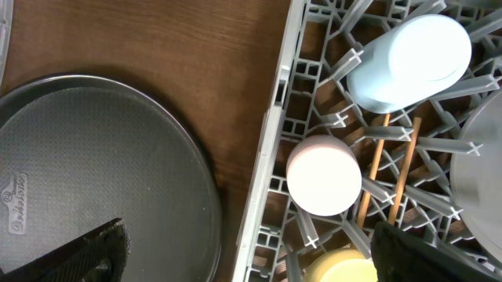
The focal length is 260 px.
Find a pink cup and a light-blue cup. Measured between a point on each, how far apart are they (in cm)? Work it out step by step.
Pink cup: at (323, 175), depth ≈ 19.9 cm
Light-blue cup: at (408, 63), depth ≈ 18.7 cm
Difference across the image ≈ 10.4 cm
Depth difference = 19.9 − 18.7 = 1.2 cm
Total distance = √(difference across the image² + depth difference²) = √(10.4² + 1.2²) = 10.5 cm
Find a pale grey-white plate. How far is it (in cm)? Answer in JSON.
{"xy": [485, 180], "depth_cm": 22.5}
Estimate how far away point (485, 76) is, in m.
0.204
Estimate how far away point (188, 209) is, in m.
0.320
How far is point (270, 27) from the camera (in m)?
0.306
